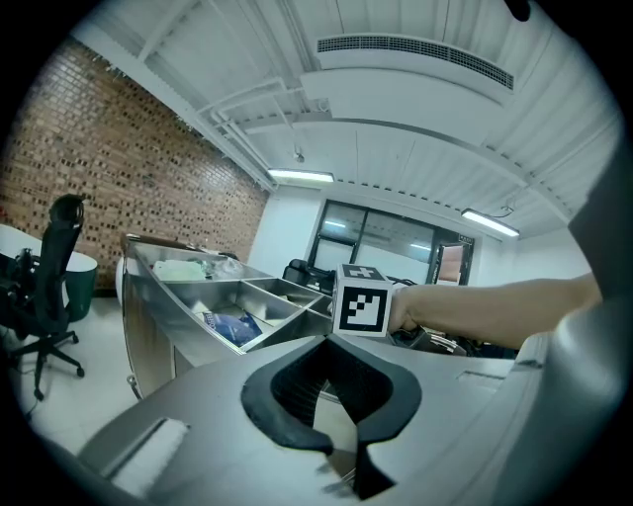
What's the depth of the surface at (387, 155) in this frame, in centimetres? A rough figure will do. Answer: 169 centimetres.
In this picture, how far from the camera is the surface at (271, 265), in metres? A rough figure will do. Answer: 3.02 metres.
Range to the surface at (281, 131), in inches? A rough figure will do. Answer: 68 inches.
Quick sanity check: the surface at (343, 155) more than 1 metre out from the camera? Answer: Yes.
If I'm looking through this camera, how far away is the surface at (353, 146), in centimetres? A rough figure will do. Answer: 173 centimetres.
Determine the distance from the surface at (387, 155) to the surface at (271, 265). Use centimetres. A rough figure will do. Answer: 280 centimetres.
